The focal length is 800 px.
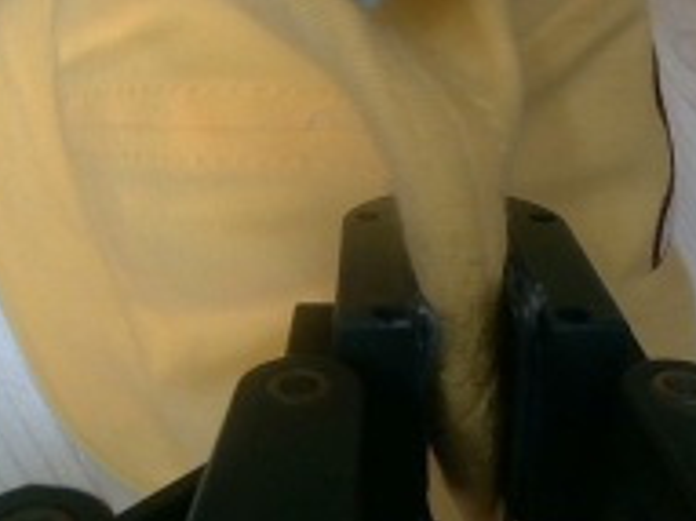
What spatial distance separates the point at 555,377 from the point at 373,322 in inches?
0.73

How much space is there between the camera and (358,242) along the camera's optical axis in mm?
97

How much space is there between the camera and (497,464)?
0.090 m

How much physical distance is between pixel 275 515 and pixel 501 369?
0.129ft

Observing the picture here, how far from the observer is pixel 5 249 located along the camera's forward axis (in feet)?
0.645

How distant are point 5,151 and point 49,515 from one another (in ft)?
0.495

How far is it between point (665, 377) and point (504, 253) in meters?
0.026

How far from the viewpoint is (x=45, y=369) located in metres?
0.202

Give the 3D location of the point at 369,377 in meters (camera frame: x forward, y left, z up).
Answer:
(0.079, -0.002, -0.012)

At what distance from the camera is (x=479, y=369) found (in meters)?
0.089

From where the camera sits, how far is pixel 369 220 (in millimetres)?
106

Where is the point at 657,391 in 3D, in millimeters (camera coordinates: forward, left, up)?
(71, -28, -12)

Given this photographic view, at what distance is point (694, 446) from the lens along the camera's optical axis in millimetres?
64

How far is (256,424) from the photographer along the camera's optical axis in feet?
0.223

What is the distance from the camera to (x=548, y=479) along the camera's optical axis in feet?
0.266

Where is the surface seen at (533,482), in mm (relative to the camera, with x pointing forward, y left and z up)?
(81, -19, -23)
